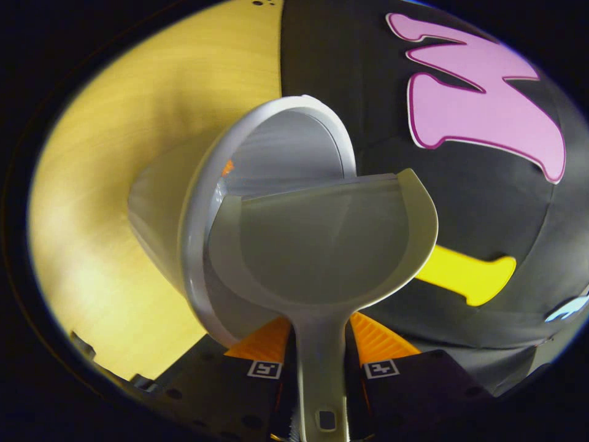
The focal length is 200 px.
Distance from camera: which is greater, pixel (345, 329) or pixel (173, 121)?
pixel (173, 121)
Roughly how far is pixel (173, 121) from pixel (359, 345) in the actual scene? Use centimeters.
27.3
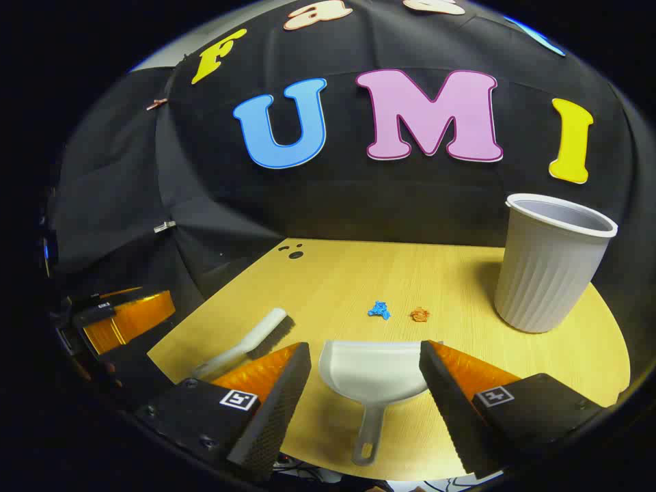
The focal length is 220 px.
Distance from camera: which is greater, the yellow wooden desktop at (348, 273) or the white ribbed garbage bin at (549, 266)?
yellow wooden desktop
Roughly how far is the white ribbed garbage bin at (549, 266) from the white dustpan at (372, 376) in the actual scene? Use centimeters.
35.0
